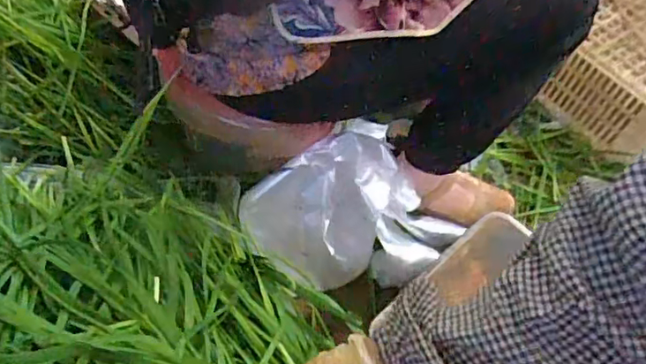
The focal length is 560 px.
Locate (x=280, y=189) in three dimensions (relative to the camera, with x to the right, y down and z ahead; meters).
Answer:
(-0.069, 0.013, 0.871)

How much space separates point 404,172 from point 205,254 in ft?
1.265

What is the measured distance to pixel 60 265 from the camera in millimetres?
549

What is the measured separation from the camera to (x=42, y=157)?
85.8 cm

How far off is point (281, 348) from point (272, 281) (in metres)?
0.122

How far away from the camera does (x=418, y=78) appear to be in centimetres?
75.6

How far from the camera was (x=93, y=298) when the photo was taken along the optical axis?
1.757 feet

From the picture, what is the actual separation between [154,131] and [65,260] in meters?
0.315

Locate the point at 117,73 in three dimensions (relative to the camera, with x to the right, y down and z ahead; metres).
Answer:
(-0.384, -0.201, 1.024)

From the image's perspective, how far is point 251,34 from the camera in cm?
63.5

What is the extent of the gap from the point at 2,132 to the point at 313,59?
527 millimetres

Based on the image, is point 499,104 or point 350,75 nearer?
point 350,75

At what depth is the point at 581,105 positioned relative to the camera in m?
1.288

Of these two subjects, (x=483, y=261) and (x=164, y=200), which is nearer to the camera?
(x=164, y=200)

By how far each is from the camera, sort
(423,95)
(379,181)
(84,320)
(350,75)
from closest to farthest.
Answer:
(84,320) → (350,75) → (423,95) → (379,181)

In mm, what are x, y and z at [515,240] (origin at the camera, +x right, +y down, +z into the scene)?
(289, 91, 874)

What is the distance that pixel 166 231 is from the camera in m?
0.675

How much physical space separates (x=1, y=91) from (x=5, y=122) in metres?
0.070

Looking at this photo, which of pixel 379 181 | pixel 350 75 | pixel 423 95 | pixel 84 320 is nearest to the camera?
pixel 84 320

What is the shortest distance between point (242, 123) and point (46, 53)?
41.6cm

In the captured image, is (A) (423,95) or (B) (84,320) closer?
(B) (84,320)

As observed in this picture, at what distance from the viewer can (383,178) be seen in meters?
0.884

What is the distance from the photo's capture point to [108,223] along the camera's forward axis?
641mm
